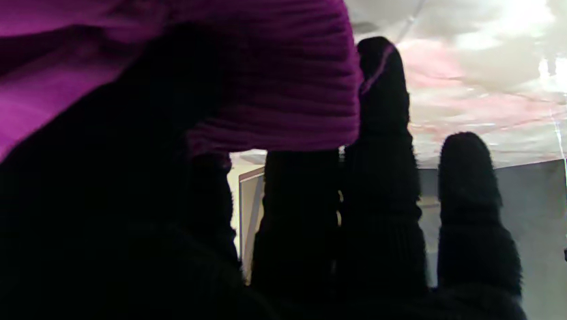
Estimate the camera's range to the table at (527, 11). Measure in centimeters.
11.1
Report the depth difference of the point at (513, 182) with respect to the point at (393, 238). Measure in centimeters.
49.7
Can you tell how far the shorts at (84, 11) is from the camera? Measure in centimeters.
8.9
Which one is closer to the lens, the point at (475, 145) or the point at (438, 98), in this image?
point at (475, 145)
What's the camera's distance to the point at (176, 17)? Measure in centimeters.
8.8
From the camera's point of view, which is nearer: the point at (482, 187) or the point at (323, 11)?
point at (323, 11)
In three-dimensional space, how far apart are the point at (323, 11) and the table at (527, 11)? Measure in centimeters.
7.5
